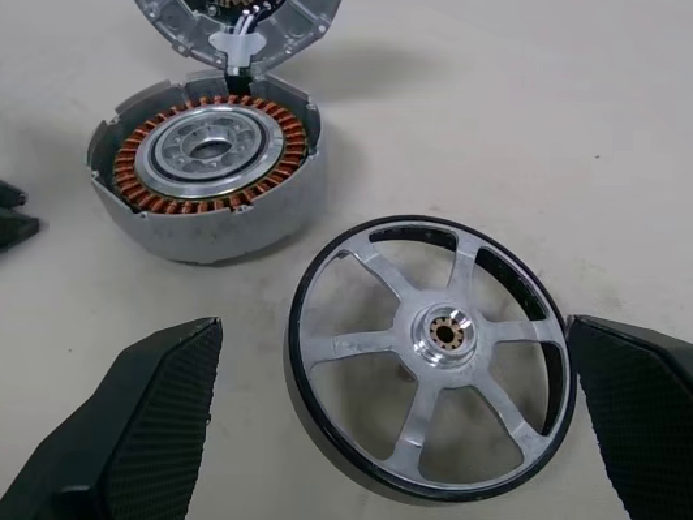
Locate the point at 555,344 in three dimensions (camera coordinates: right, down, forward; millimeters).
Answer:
(64, 26, 158)

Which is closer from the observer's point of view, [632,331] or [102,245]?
[632,331]

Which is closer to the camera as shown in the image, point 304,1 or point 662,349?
point 662,349

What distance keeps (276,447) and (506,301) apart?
9.3 centimetres

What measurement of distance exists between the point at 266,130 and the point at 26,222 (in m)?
0.106

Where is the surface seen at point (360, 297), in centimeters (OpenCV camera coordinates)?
(0.5, 1.4, 18.7)

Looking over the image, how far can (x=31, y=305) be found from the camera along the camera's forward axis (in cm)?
18.9

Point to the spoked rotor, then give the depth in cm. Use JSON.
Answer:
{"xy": [429, 356], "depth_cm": 14.2}

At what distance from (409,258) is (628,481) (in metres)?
0.123

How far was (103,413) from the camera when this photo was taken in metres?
0.065

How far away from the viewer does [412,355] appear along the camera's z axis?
0.463 ft

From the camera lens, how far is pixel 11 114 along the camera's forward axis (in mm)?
269

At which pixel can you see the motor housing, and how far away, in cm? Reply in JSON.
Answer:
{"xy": [206, 166], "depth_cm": 19.9}

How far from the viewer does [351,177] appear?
0.751 ft

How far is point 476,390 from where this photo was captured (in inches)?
5.58

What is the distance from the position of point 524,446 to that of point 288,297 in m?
0.093

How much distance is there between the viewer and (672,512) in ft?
0.232

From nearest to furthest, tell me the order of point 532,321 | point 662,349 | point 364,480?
point 662,349 < point 364,480 < point 532,321

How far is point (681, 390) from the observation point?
69 millimetres
